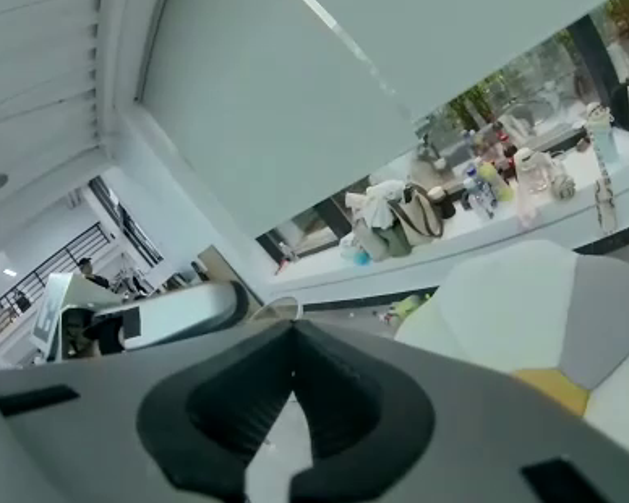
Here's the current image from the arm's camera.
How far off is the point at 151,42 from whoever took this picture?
120.1 centimetres
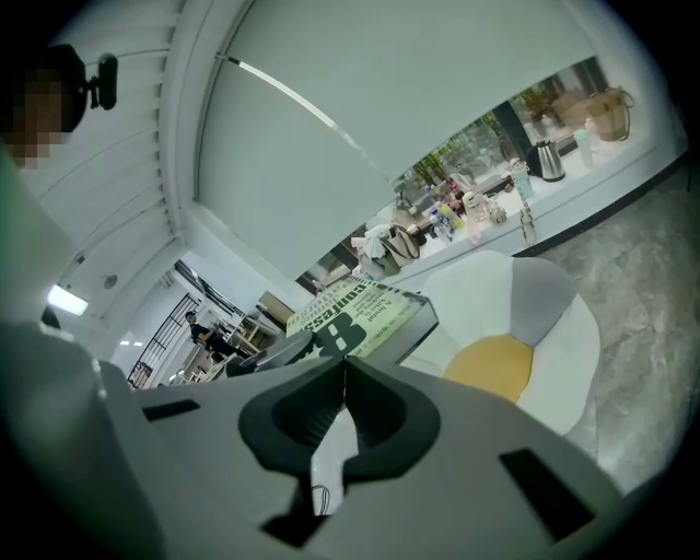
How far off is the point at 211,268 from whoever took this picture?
244.2 centimetres
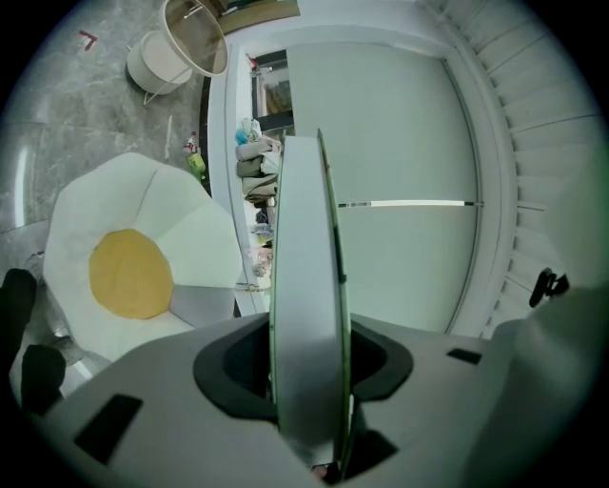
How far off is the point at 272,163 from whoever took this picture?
88.1 centimetres
